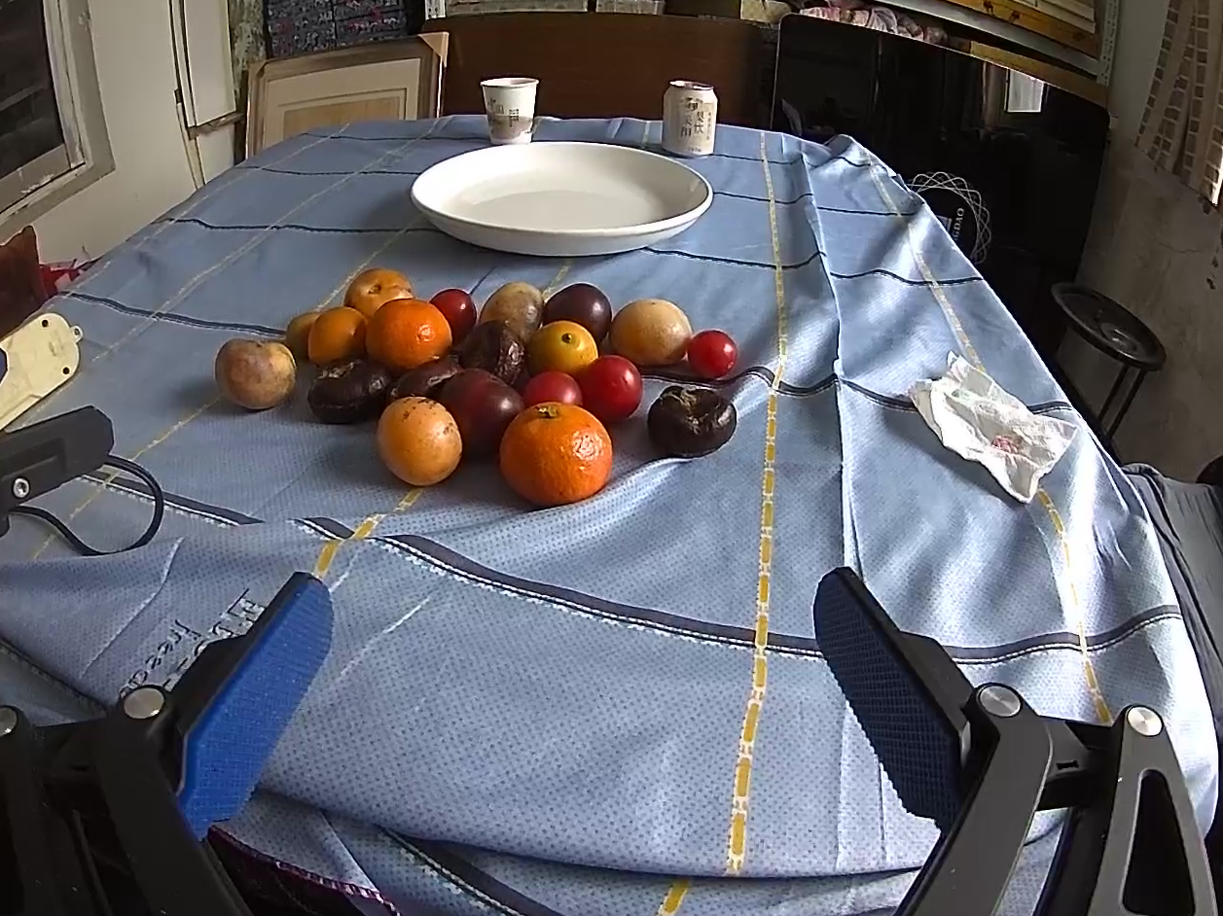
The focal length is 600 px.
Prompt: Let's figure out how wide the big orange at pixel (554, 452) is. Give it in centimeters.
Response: That'd be about 5 cm.

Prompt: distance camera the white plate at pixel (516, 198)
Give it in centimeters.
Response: It's about 54 cm away.

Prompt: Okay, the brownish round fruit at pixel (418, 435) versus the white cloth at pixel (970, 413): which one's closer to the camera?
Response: The brownish round fruit, by the look of it.

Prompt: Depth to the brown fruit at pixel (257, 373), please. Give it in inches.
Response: 11 in.

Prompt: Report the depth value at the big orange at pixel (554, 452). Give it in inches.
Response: Around 9 in.

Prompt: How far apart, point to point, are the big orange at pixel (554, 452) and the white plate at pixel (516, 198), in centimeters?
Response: approx 37 cm

